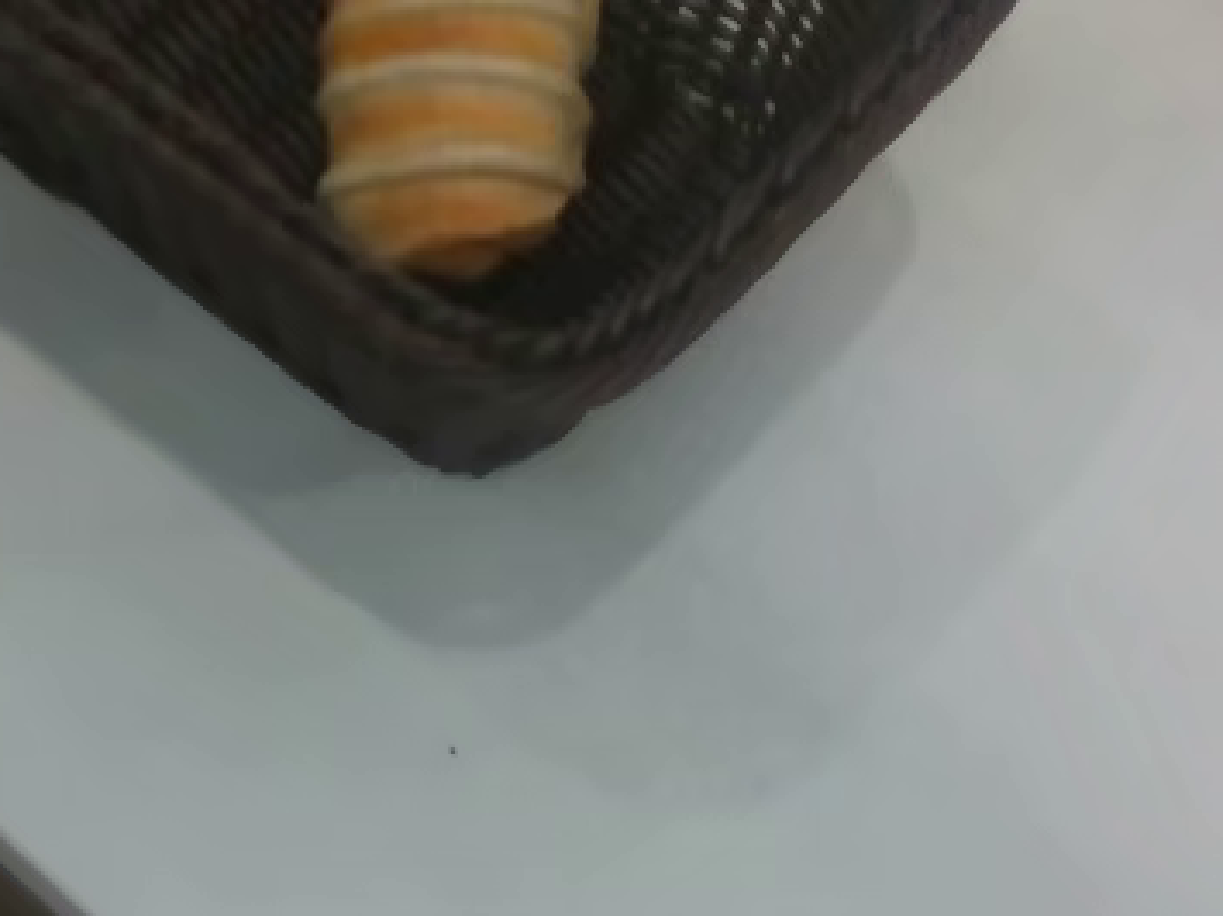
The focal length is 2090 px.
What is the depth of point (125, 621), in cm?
47.6
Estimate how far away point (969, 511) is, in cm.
51.1
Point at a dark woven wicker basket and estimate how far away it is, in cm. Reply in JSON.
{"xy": [728, 146], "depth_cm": 53.6}
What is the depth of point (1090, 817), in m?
0.477
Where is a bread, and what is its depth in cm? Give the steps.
Position in the image: (459, 32)
Edges: (322, 105), (587, 105)
Span in the image = 587 - 322 = 265 px
Actual span ≈ 6.1 cm
Depth = focal length * actual span / span in the image = 2090 * 6.1 / 265 = 48.1 cm
